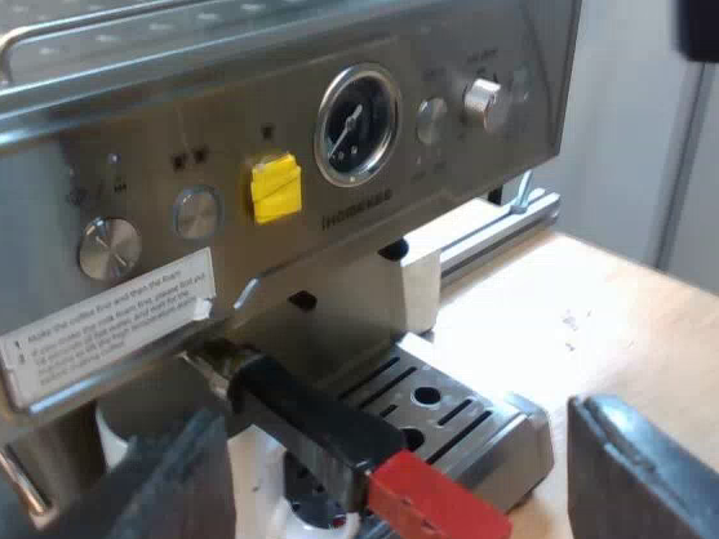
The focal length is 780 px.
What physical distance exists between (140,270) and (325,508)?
0.758ft

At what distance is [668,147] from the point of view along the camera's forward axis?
1.315 meters

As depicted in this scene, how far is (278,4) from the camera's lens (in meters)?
0.261

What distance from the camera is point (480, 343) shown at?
647mm

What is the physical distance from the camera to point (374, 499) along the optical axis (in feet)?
0.849

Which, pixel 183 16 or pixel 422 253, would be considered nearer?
pixel 183 16

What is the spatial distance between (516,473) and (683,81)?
0.987m

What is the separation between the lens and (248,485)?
35.5cm

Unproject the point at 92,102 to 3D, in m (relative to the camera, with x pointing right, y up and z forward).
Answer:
(-0.070, 0.044, 0.209)

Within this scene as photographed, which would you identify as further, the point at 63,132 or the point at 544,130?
the point at 544,130

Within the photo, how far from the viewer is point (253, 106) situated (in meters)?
0.248

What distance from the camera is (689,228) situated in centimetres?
136.6

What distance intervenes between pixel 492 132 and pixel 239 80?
0.147m

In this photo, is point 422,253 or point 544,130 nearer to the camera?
point 544,130

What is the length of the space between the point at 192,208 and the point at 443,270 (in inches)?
18.95

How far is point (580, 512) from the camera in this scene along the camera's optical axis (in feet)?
0.369

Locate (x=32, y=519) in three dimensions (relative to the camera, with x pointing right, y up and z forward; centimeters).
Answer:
(-15.7, -12.0, 38.1)

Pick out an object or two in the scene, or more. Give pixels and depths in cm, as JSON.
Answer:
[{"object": "drip tray", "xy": [453, 409], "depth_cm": 49.3}, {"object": "yellow-taped button", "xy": [275, 188], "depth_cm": 26.1}, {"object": "espresso machine", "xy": [344, 124], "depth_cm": 28.8}, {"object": "white mug", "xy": [256, 506], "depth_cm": 36.5}, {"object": "dark handle", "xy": [311, 415], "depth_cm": 27.7}]
